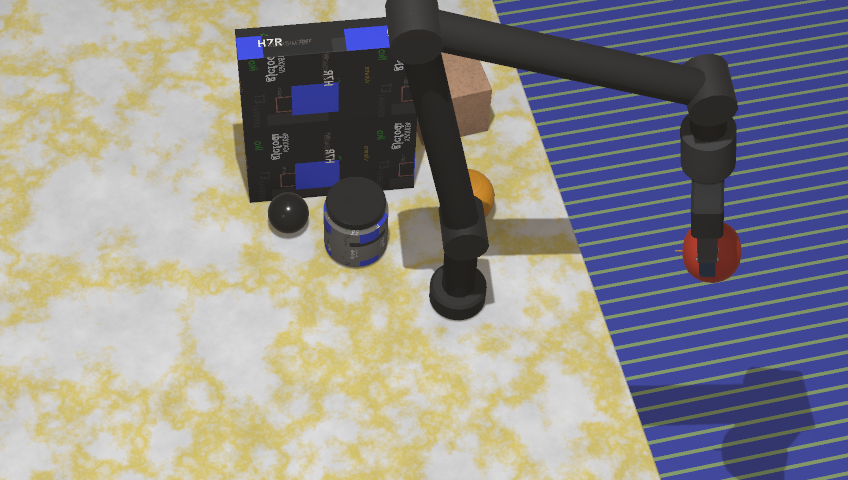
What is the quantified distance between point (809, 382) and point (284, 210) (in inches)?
48.19

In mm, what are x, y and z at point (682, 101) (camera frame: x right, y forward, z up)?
(302, 2033, 162)

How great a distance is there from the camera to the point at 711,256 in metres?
2.22

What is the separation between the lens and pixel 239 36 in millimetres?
2209

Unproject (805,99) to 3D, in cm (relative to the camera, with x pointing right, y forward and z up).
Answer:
(77.5, 353.6, 28.5)

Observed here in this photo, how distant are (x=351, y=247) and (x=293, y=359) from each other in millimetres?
171

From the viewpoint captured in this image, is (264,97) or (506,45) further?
(264,97)

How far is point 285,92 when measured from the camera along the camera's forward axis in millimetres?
2253

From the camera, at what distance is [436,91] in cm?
196.3

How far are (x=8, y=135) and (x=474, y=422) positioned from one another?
80.2 centimetres

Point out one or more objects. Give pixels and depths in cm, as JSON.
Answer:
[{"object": "ball", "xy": [288, 213], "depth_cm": 237.0}, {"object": "jar", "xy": [355, 222], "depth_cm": 230.3}]

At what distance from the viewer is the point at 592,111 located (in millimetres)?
3500

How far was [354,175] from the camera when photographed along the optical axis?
2421 millimetres

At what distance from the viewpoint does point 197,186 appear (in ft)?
8.05

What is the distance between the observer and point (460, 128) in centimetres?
250.2

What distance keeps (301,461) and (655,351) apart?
1.13 m

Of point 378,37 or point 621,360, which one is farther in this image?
point 621,360

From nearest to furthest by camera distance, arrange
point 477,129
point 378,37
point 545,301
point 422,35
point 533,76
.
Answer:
point 422,35
point 378,37
point 545,301
point 477,129
point 533,76
